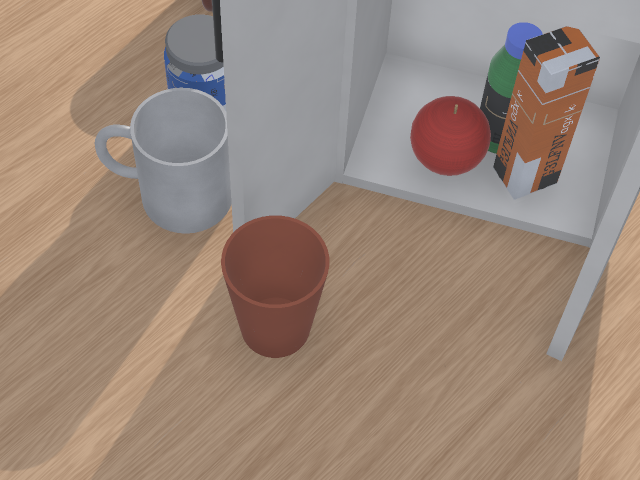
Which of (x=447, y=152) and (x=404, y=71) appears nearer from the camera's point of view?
(x=447, y=152)

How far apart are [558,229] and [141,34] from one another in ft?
1.48

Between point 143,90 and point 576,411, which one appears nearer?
point 576,411

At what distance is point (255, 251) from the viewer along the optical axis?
96.9cm

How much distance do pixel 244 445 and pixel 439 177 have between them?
0.31 metres

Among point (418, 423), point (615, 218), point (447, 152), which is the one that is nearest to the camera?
point (615, 218)

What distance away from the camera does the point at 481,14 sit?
3.557 feet

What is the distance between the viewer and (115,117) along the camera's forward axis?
3.702 ft

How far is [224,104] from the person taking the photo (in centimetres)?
107.3

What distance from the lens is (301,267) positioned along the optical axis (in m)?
0.98

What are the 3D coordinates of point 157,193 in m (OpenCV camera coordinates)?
(-0.138, -0.039, 1.018)

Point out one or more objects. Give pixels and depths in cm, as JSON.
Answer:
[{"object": "mug", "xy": [177, 139], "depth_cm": 107.4}, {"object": "box", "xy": [544, 110], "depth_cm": 96.9}]

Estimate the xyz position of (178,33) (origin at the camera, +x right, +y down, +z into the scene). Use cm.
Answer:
(-12.2, -17.8, 103.7)

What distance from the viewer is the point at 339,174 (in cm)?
108.5

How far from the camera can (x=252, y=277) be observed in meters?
0.99

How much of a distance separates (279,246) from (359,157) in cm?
16.3

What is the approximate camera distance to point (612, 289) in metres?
1.04

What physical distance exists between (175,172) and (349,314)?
0.625 ft
